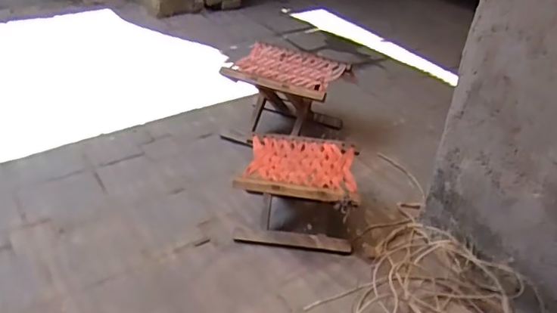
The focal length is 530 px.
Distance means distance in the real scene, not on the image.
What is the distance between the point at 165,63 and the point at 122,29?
35.7cm

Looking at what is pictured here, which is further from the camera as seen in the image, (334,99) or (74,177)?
(334,99)

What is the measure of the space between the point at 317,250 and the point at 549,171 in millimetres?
540

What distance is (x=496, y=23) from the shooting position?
1028 millimetres

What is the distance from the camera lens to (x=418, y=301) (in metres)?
1.18

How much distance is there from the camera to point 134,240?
1279mm

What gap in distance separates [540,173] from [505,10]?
32.6cm

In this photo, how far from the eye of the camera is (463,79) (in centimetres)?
114.0

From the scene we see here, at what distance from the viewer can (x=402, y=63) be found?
2377mm

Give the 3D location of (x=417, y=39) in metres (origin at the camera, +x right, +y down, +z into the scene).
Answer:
(0.683, -0.575, 2.611)

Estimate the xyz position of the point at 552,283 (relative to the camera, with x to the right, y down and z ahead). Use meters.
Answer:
(0.573, 0.266, 1.109)

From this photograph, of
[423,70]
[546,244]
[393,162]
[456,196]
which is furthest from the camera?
[423,70]

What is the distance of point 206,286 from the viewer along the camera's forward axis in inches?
46.26

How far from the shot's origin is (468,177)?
1206 mm

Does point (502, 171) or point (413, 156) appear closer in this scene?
point (502, 171)

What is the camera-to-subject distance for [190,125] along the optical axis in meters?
1.76

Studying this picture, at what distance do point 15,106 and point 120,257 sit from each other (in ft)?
3.98

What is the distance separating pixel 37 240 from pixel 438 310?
0.94 metres

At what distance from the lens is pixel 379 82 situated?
2102mm

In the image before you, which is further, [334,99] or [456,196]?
[334,99]

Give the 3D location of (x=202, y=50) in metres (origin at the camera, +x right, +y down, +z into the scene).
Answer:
(-0.327, -0.458, 2.286)

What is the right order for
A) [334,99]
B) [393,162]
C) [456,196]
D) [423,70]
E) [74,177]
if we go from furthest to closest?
[423,70] > [334,99] > [393,162] > [74,177] > [456,196]

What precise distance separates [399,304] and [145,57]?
1605mm
